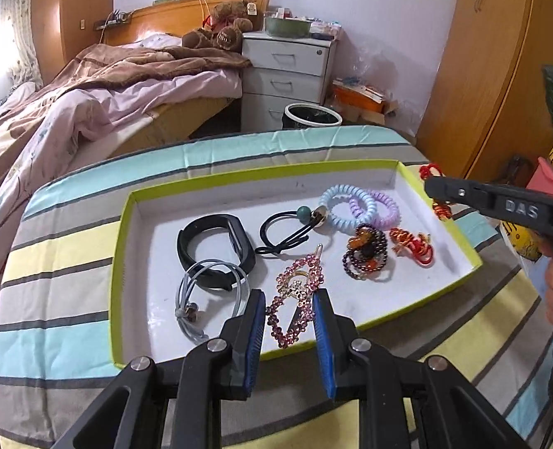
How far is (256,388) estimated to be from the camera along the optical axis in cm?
13.2

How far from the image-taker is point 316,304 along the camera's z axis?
0.107 metres

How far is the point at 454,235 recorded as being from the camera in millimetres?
195

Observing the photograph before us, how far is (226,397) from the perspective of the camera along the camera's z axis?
0.205 ft

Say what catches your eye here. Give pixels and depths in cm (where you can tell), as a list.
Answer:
- pink rhinestone hair clip (296, 300)
- white nightstand (289, 74): 100.9 cm
- red-gold bracelet (413, 244)
- striped cloth (66, 256)
- black band (215, 246)
- dark bead bracelet (366, 256)

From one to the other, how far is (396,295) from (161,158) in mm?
291

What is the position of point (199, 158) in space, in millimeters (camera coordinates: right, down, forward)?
(-92, -78, 286)

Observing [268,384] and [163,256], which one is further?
[163,256]

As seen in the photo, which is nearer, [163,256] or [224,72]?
[163,256]

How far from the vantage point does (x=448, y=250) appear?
0.668ft

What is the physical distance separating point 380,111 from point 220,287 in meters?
1.383

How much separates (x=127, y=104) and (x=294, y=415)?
0.837 metres

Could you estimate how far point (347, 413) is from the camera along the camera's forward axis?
12.2 centimetres

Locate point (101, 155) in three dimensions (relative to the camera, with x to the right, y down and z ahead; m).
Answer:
(-0.464, -0.185, 0.538)

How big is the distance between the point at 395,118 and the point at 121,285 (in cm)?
168.2

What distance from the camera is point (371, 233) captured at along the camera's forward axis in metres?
0.193

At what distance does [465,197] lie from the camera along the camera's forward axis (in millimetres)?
143
